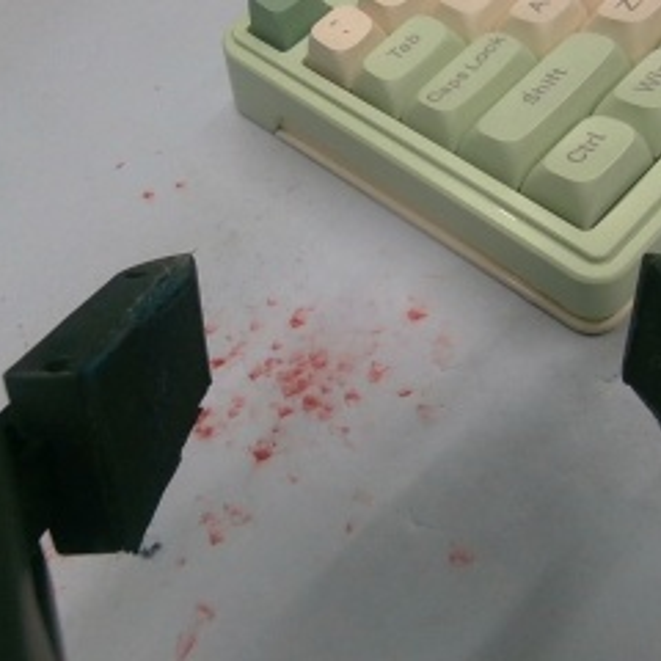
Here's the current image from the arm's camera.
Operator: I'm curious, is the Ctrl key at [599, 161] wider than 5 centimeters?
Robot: no
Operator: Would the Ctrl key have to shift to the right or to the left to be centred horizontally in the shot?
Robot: left
